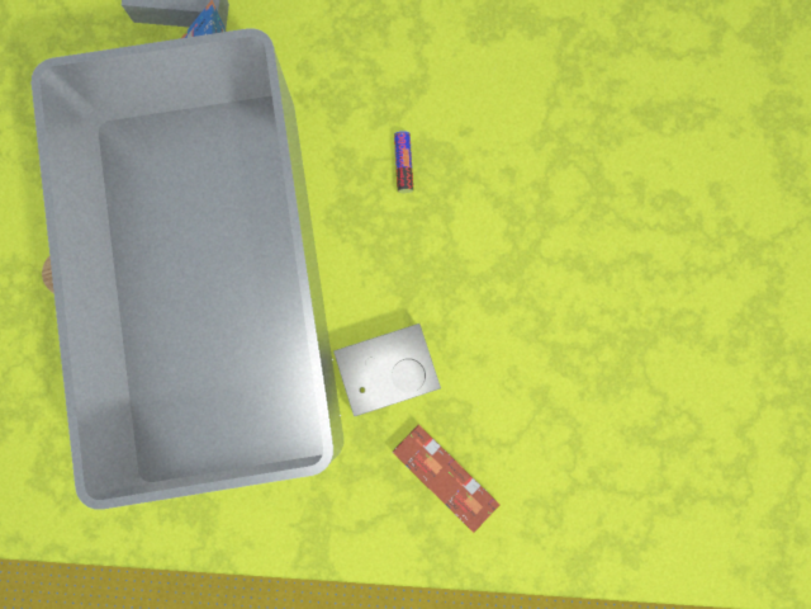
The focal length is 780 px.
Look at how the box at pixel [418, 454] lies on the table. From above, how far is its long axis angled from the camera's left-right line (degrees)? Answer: 44 deg
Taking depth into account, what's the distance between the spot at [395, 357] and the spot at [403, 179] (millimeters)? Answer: 194 mm
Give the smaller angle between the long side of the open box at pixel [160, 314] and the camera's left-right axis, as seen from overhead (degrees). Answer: 81 deg
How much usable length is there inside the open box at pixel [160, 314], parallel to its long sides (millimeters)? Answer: 397 mm
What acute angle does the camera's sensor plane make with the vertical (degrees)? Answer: 83 deg
